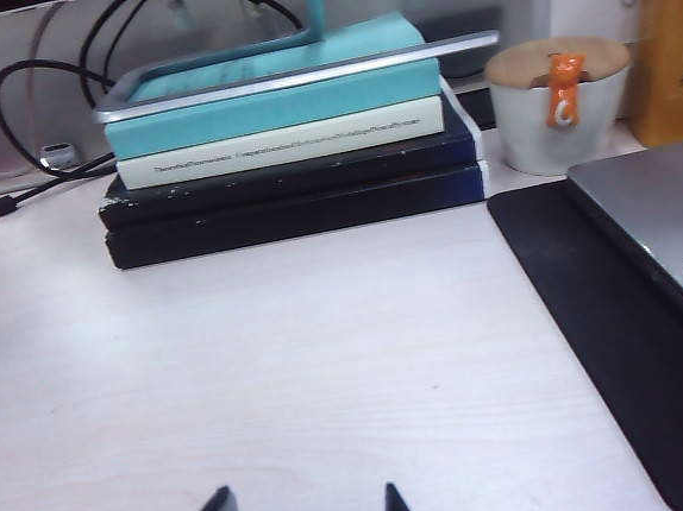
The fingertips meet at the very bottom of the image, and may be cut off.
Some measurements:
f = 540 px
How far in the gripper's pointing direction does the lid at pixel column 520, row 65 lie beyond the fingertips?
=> Roughly 36.7 cm
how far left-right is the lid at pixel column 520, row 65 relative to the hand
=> Right: 11.6 cm
